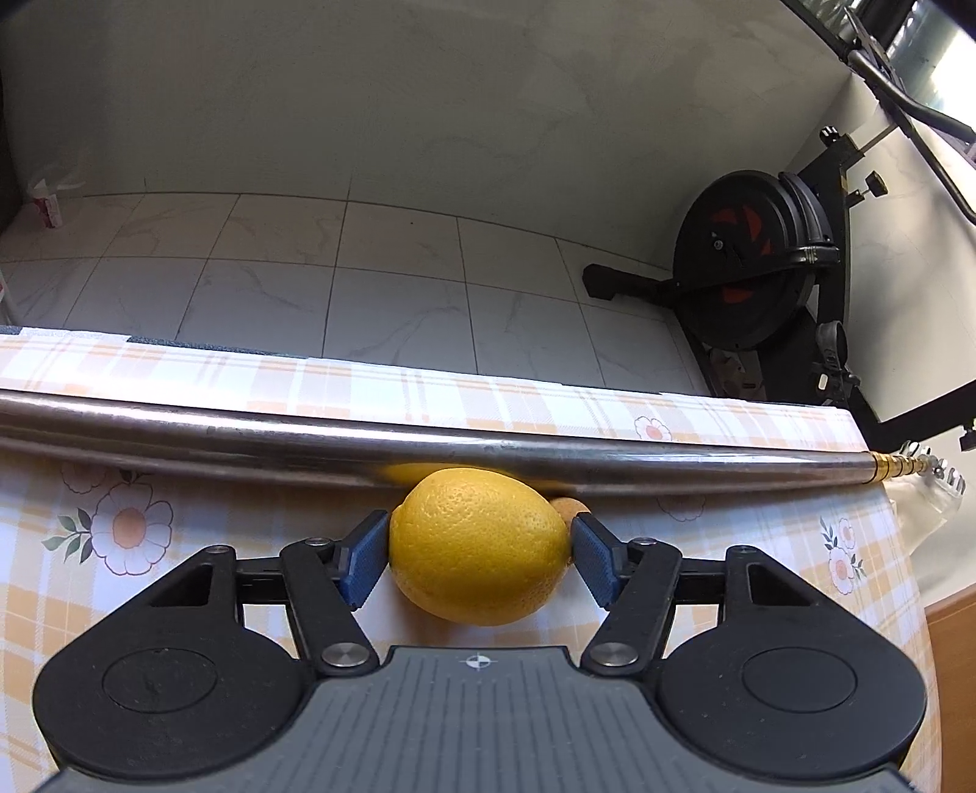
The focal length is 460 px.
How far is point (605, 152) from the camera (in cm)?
102.5
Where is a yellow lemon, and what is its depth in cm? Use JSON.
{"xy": [479, 549], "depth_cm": 12.3}
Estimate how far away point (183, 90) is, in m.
0.701
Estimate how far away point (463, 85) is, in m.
0.852
